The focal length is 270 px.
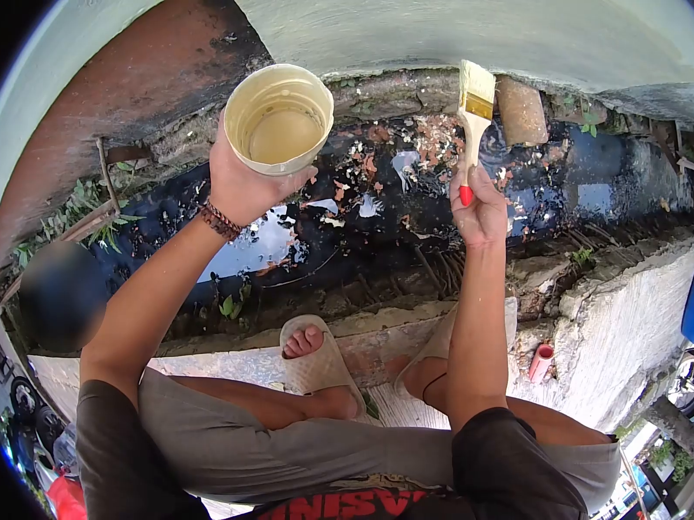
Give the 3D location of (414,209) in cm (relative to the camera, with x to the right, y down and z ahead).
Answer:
(18.4, -14.0, 70.5)

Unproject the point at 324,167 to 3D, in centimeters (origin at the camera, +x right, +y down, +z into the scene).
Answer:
(-6.3, -24.2, 67.3)

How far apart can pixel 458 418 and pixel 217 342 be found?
525 millimetres

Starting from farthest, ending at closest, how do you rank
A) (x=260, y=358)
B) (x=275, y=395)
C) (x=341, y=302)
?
(x=341, y=302)
(x=260, y=358)
(x=275, y=395)

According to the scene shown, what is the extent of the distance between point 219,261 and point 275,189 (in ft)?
1.930

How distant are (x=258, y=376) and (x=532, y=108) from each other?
0.841 meters

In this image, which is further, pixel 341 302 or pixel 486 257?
pixel 341 302

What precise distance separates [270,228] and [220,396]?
0.525m

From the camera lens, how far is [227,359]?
51.6cm

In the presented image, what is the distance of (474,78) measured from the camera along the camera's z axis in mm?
243

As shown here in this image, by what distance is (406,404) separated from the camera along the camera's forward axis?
536mm

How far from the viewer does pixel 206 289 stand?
761 millimetres

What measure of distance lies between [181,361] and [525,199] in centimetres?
106.6

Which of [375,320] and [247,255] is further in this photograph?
[247,255]

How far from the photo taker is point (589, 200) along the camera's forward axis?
2.212 feet

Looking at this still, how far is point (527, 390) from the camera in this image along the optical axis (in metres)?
0.543

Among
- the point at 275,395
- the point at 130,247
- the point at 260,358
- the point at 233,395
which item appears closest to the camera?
the point at 233,395

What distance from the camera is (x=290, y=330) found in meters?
0.486

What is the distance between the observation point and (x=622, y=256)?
1.690ft

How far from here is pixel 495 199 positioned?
293 mm

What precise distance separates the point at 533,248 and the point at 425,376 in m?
0.550

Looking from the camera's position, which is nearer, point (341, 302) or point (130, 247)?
point (341, 302)

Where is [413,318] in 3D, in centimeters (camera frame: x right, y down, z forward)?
(12.6, 11.3, 49.7)
